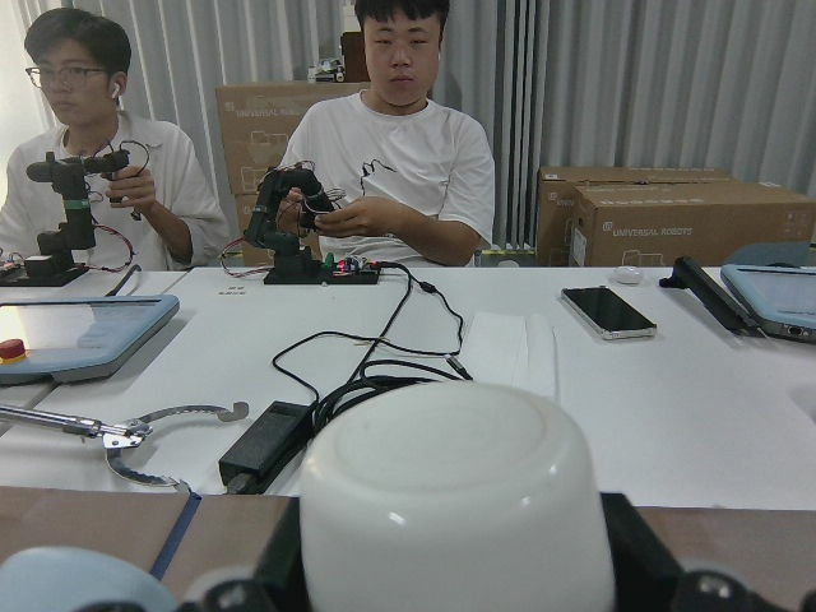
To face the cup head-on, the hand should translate 4 mm to the left and 26 mm up.
